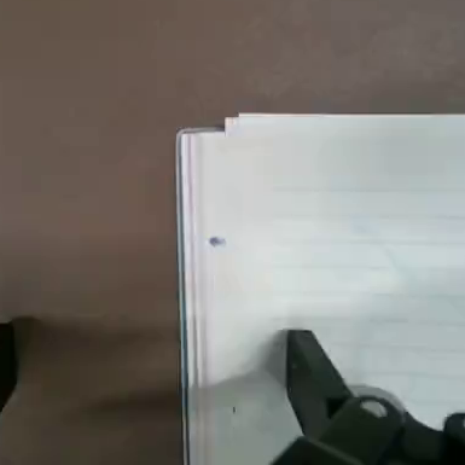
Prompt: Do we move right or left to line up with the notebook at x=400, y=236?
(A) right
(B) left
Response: A

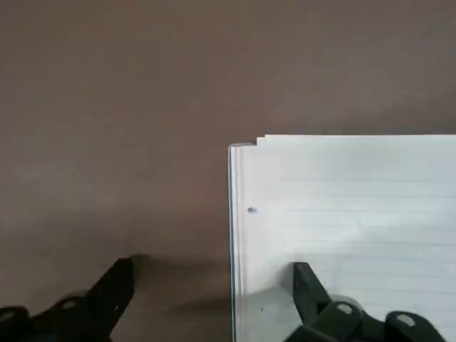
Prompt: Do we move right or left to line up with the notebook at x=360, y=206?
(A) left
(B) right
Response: B

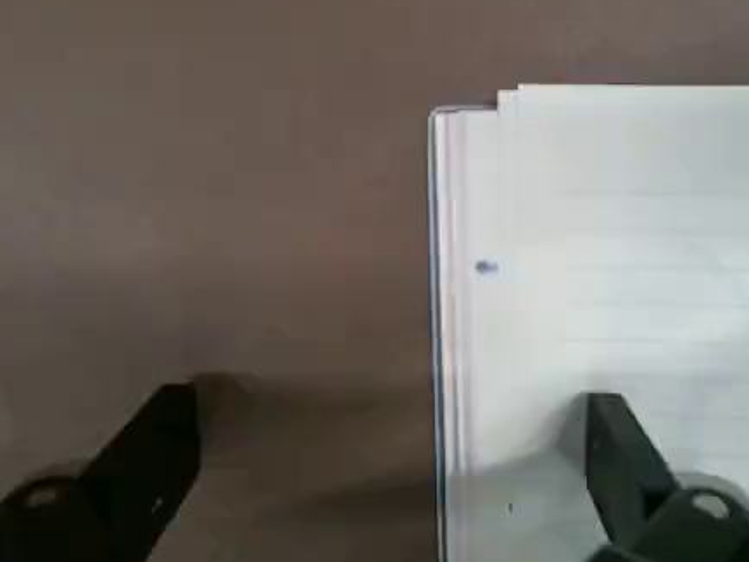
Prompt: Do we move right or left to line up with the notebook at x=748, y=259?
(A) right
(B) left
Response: A

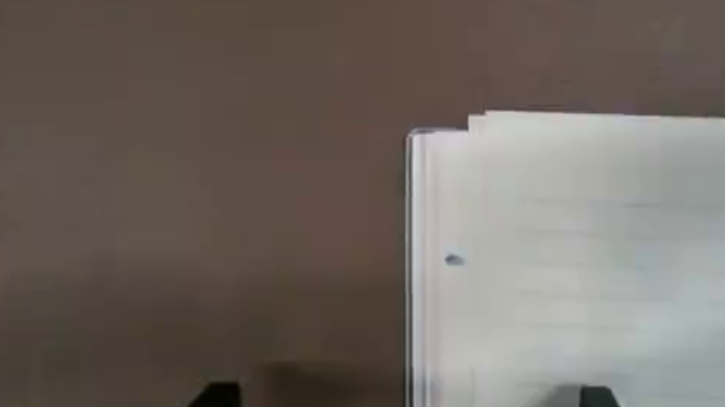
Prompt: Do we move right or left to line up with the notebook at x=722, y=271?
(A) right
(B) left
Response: A

